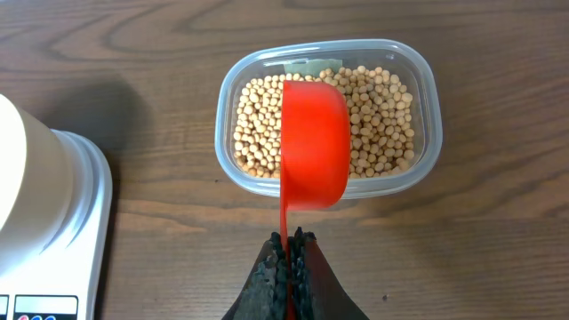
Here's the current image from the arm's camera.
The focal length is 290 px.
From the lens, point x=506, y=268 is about 22cm away.
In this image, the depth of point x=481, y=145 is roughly 25cm.
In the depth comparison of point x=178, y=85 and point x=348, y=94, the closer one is point x=348, y=94.
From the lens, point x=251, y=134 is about 23cm away.
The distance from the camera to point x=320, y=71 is 24cm.
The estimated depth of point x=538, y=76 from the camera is 26cm.
